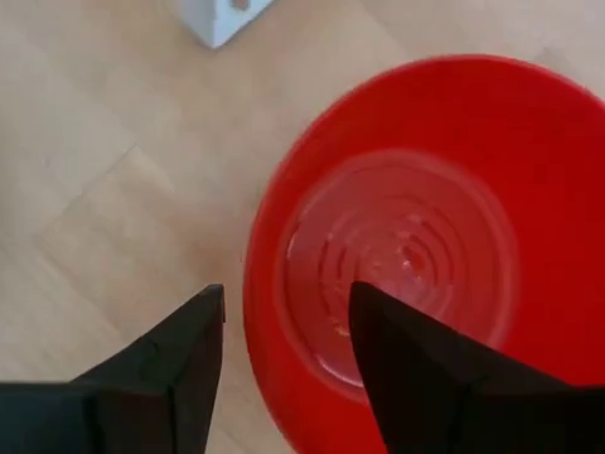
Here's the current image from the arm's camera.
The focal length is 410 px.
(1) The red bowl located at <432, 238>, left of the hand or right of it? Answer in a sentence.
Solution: To center on the red bowl located at <432, 238>, the arm must translate right.
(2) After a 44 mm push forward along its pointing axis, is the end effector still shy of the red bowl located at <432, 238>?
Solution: no
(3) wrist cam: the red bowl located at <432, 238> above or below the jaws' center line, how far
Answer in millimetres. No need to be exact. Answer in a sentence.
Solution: In the wrist view, the vertical jog that puts the tool tip in line with the red bowl located at <432, 238> is 4 mm up.
